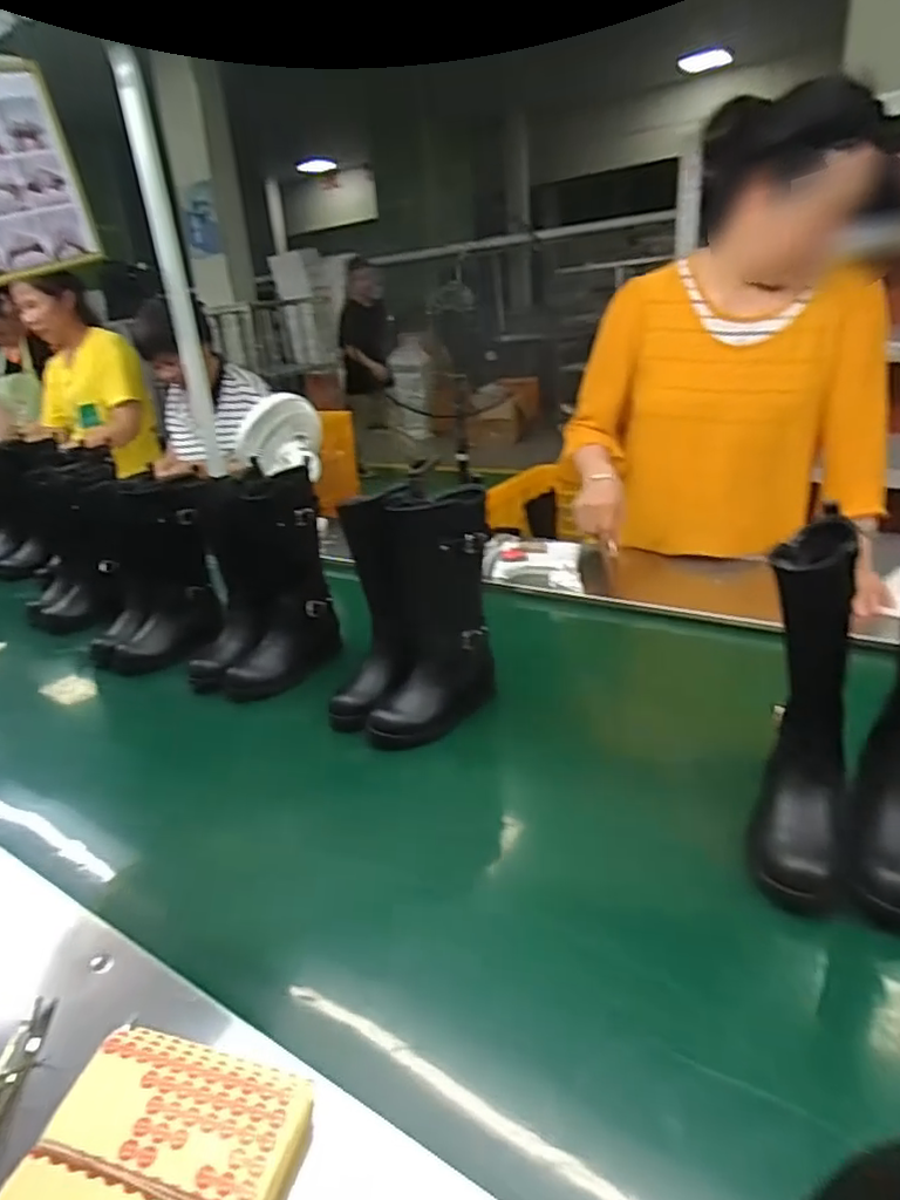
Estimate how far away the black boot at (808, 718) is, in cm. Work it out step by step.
Edge pixels: (821, 515), (802, 917)
Actual span: about 35.8 cm
Span in pixels = sqrt((821 - 802)^2 + (917 - 515)^2) = 402 px
Focal length: about 690 px
Distance = focal length * actual span / span in pixels = 690 * 35.8 / 402 = 61.4 cm
